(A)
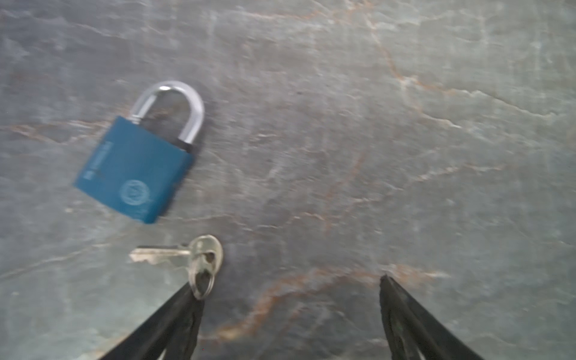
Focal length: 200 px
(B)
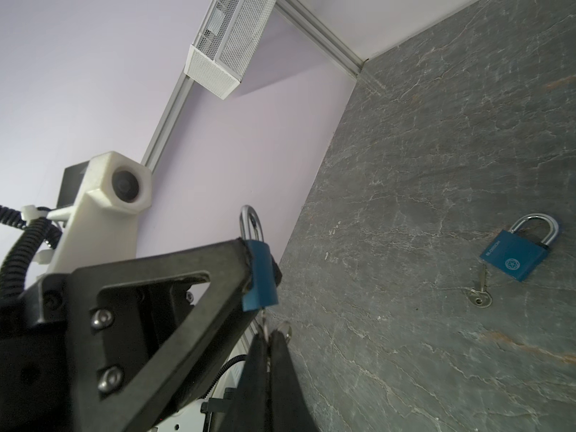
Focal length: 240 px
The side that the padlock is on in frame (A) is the left.
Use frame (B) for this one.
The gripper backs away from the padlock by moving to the left.
